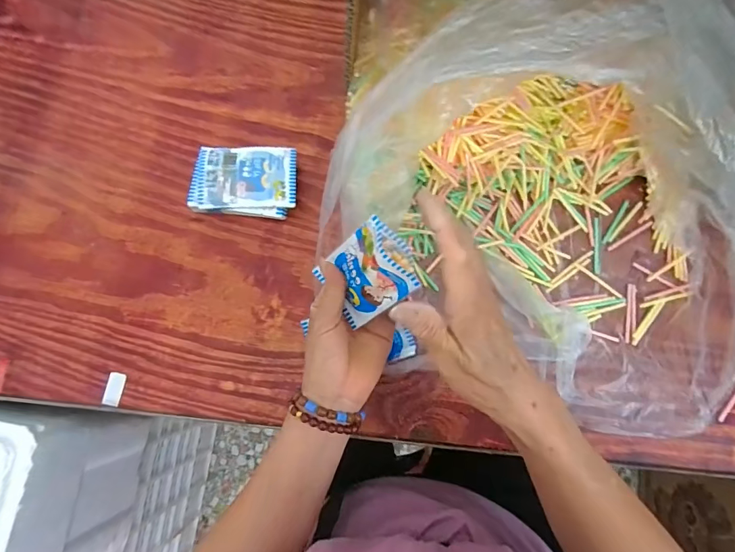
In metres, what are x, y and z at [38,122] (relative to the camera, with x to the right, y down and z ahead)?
(-0.383, -0.178, 0.478)

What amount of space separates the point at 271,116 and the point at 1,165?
31.3 centimetres

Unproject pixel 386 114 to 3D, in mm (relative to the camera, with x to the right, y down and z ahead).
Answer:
(17, -142, 361)

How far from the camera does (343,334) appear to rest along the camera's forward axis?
13.74 inches

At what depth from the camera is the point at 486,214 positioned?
1.485 feet

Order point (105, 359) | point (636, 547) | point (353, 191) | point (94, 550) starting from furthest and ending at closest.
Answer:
point (94, 550) → point (105, 359) → point (353, 191) → point (636, 547)

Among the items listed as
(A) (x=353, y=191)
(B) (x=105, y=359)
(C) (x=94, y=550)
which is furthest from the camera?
(C) (x=94, y=550)

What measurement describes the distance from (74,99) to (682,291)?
0.72 m

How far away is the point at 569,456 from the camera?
0.29 meters

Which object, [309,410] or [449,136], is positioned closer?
[309,410]

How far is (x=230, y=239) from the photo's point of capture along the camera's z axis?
1.498ft

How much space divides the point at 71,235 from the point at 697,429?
0.69 meters

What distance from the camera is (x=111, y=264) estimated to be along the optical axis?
451 mm

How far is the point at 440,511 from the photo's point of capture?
1.272 feet

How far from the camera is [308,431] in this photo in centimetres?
33.6

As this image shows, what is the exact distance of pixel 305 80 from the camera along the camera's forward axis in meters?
0.50

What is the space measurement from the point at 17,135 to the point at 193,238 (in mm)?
247

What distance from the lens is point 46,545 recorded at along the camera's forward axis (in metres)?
0.42

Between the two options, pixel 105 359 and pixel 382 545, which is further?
pixel 105 359

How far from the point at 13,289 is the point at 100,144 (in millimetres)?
186

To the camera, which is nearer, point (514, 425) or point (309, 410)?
point (514, 425)

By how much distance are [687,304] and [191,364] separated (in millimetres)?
521

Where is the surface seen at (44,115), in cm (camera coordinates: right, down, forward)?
(-37.8, -18.8, 48.0)
